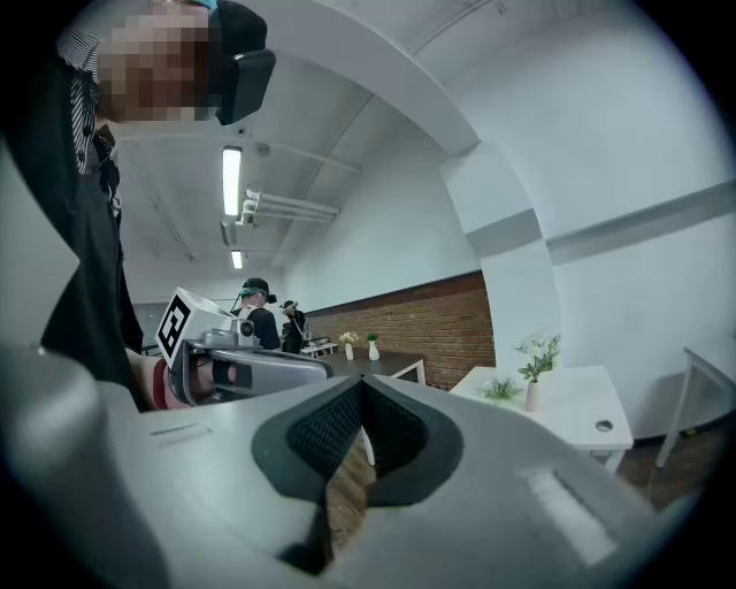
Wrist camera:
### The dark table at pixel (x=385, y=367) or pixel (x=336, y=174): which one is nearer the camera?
The dark table at pixel (x=385, y=367).

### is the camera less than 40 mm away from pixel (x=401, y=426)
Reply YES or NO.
NO.

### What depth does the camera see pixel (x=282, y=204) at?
207.2 cm.

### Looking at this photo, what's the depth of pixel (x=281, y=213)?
235.8 cm.

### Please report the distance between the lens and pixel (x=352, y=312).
259.9 cm.

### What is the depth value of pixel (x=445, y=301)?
142.2 cm.

